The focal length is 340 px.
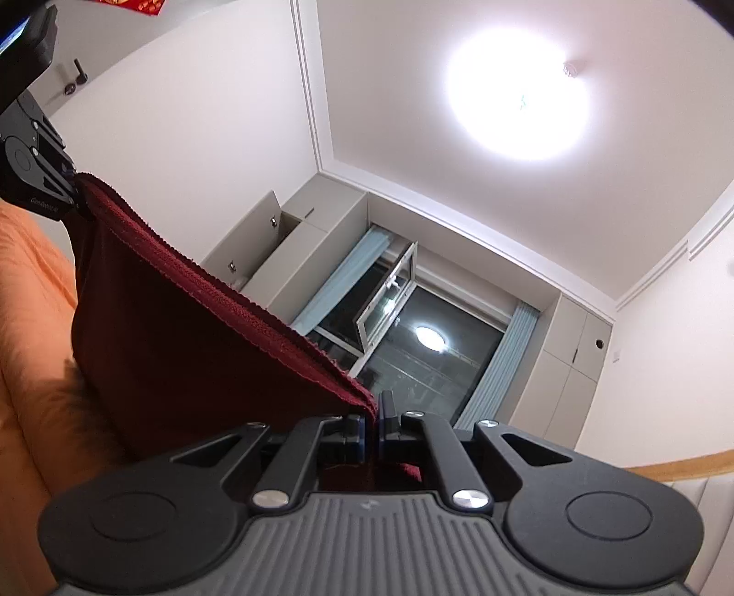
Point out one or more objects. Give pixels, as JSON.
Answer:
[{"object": "garment", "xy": [193, 349]}]

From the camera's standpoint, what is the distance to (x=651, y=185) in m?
1.383

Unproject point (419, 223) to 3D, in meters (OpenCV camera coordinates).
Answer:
(0.390, -0.788, 2.755)

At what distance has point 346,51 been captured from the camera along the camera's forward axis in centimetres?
183.5

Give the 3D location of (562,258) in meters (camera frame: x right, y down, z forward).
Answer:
(1.510, -0.471, 2.387)

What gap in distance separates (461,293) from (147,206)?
101.10 inches

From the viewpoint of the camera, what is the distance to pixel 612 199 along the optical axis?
167.2 cm

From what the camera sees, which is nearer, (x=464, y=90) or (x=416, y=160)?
(x=464, y=90)

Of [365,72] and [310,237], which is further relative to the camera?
[310,237]

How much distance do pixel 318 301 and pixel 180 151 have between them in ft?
5.275

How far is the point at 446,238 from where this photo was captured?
2.729m

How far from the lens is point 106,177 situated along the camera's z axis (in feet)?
4.056

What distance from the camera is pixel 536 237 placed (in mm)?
2379

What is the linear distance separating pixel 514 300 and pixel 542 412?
1.164 metres

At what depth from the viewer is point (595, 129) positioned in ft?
4.516

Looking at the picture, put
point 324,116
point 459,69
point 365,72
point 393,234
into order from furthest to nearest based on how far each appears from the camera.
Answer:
1. point 393,234
2. point 324,116
3. point 365,72
4. point 459,69

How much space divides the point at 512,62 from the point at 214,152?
6.055 ft

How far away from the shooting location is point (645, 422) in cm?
127.2
